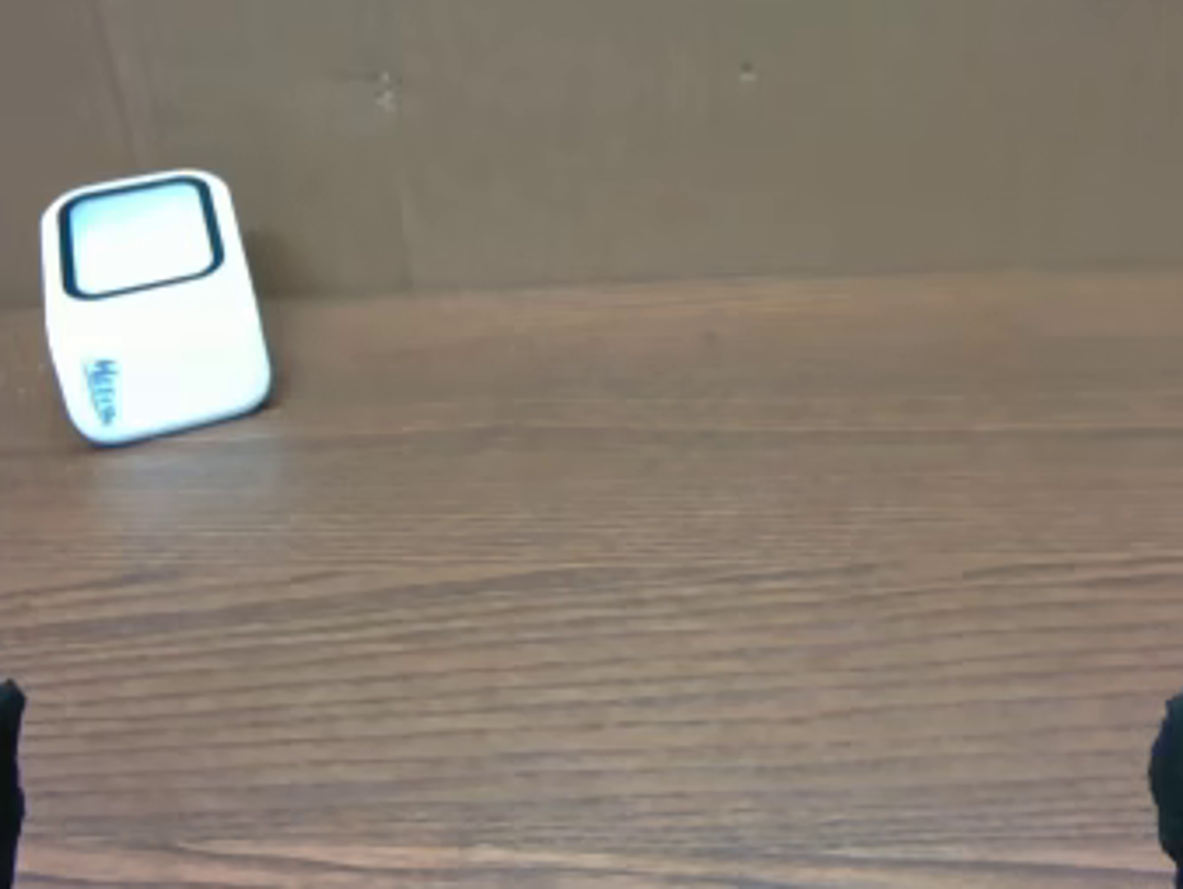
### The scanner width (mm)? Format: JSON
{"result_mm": 90}

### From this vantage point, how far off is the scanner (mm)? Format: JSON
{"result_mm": 508}

